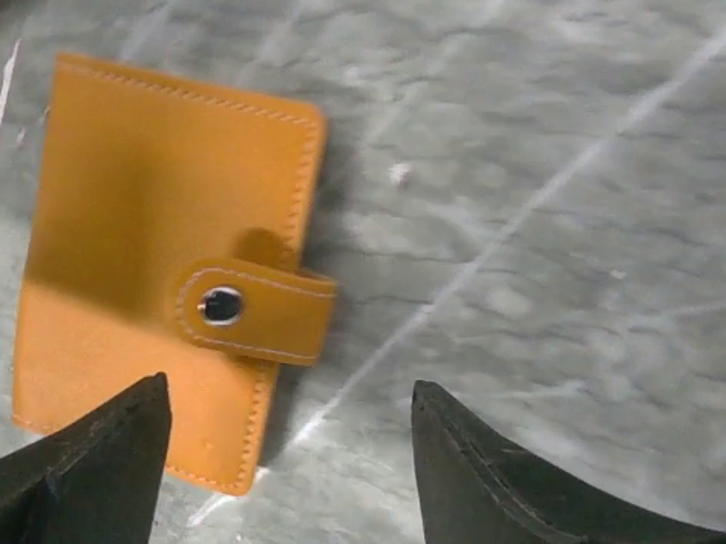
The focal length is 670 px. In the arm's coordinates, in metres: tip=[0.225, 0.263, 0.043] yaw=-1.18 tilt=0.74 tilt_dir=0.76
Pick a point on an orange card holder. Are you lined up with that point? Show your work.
Orange card holder: pixel (146, 121)
Where the gripper would land if it went straight down: (330, 358)
Gap right in the picture ~ -0.040 m
Gap up in the picture ~ 0.061 m
Picture right, in the arm's axes = (cos(yaw), sin(yaw)) = (cos(-1.18), sin(-1.18)) = (0.381, -0.925)
Picture up, in the arm's axes = (-sin(yaw), cos(yaw)) = (0.925, 0.381)
Move = gap right * picture right + gap up * picture up = -0.040 * (0.381, -0.925) + 0.061 * (0.925, 0.381) = (0.041, 0.060) m
New position = tip + move = (0.225, 0.263) + (0.041, 0.060) = (0.266, 0.323) m
Length of the move = sqrt(0.041**2 + 0.060**2) = 0.073 m
Lined up (within 0.02 m)? 0.073 >= 0.02, so no
